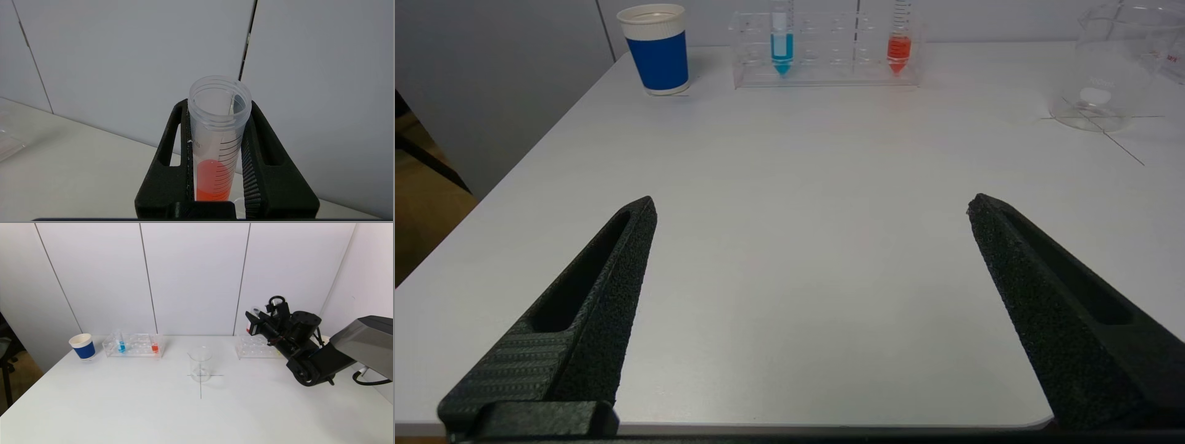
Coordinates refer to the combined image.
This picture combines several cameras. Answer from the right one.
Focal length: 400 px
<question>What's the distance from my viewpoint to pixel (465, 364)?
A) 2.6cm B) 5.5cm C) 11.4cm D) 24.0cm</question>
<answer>D</answer>
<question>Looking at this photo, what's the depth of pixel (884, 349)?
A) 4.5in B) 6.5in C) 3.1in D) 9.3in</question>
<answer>D</answer>
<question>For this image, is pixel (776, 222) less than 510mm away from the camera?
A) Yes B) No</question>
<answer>A</answer>
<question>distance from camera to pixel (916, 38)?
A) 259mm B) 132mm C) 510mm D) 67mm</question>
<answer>C</answer>
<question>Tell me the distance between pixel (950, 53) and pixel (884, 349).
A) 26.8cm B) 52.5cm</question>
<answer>B</answer>
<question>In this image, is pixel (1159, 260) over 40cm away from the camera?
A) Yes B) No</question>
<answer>B</answer>
